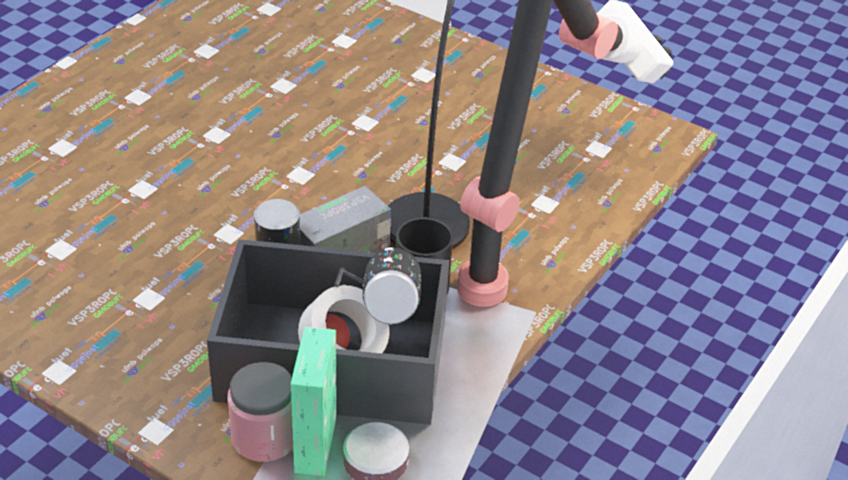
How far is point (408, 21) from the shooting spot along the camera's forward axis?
2.554 m

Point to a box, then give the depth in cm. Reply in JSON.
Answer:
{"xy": [314, 401], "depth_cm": 164.4}

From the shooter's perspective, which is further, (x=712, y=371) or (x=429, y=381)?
(x=712, y=371)

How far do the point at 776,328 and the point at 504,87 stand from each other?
5.132 feet

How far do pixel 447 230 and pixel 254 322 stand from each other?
1.019 feet

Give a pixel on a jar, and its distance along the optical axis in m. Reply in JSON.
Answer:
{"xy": [261, 412], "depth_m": 1.687}

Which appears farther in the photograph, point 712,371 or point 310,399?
point 712,371

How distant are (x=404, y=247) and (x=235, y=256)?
0.792 feet

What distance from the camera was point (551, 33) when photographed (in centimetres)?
400.6

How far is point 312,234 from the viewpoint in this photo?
197.4 cm

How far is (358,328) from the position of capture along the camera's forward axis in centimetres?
193.7

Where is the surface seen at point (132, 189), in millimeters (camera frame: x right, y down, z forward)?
(-469, -81, 2155)

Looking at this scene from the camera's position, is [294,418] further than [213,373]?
No

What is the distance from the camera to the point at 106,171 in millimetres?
2186

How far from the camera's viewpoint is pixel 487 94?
93.98 inches

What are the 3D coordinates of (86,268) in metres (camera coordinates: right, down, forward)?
(-0.507, 0.043, 2.014)

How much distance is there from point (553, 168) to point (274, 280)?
55.9 cm

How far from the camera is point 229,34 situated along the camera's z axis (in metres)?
2.498

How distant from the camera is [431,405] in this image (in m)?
1.786
